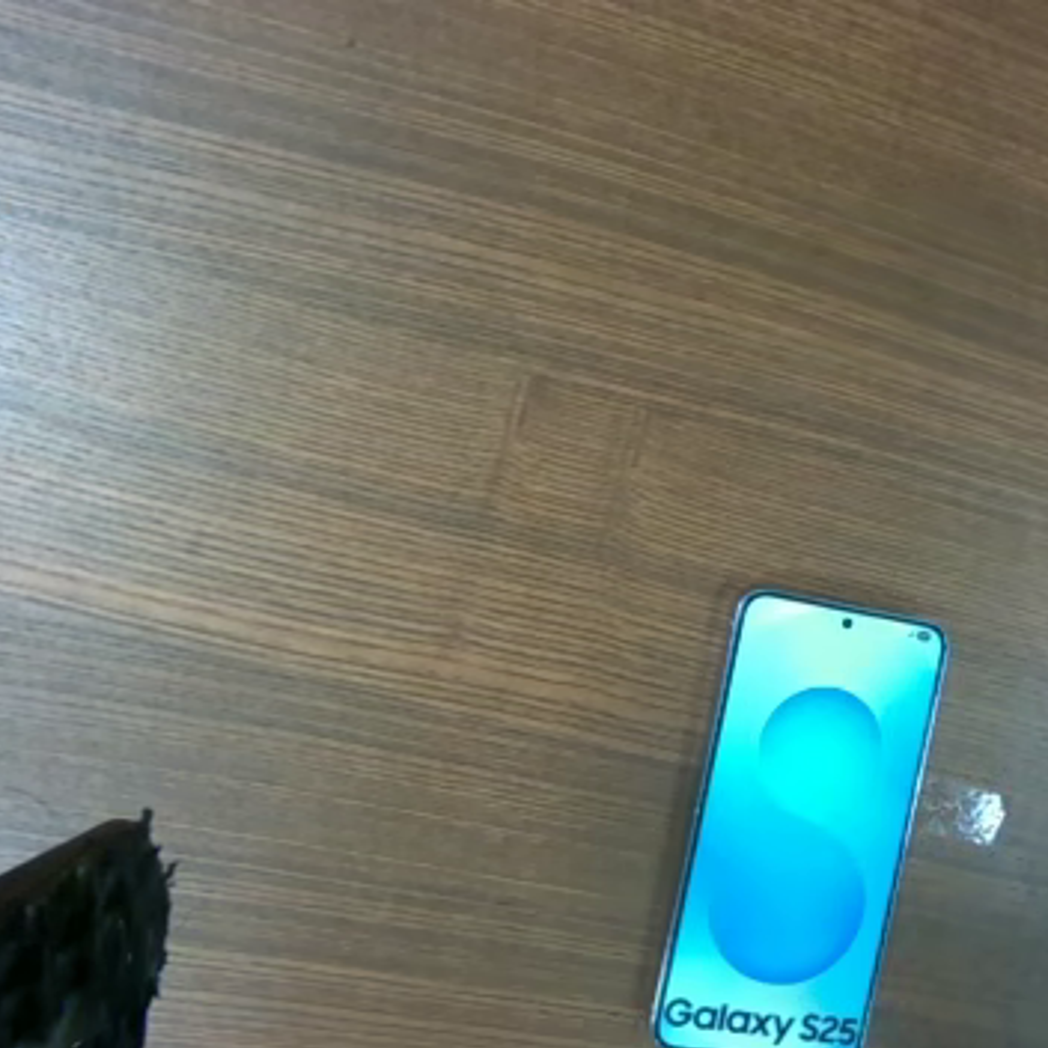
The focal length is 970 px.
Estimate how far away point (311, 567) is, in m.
0.279
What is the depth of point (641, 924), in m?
0.302
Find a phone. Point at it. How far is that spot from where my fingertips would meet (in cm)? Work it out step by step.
Where the fingertips would meet: at (623, 880), depth: about 9.5 cm
Phone: at (841, 668), depth: about 30.1 cm
Ahead = object depth - fingertip depth = 30.1 - 9.5 = 20.6 cm
Right of the fingertips: about 6.6 cm
Down from the fingertips: about 0.7 cm
Distance = sqrt(ahead^2 + right^2 + down^2) = sqrt(20.6^2 + 6.6^2 + 0.7^2) = 21.6 cm
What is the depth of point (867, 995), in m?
0.309
